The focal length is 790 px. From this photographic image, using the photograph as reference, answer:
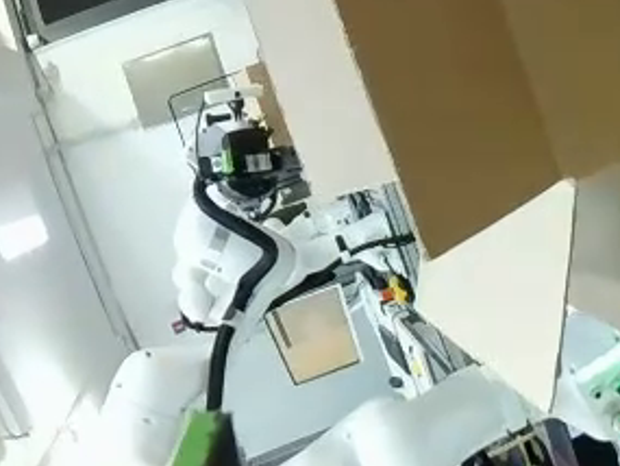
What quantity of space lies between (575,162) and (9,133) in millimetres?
4849

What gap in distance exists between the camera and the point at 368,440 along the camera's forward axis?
933 millimetres

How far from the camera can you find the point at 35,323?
4.12 m

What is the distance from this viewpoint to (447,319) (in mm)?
654

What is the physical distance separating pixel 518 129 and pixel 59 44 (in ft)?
18.31

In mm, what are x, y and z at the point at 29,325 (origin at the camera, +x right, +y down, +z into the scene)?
(-1515, 500, 4037)

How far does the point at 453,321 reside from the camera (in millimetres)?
634

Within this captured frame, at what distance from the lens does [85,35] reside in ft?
17.88

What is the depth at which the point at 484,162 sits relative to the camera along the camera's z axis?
1.201ft

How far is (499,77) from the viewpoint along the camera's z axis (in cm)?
37.5

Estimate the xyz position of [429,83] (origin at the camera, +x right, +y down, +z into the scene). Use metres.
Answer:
(0.054, -0.068, 0.352)

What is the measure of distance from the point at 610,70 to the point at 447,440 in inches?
24.80

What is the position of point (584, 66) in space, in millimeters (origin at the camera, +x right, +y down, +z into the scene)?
(143, -87, 388)

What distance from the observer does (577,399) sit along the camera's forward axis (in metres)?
0.96

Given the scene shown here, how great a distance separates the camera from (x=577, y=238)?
0.67m
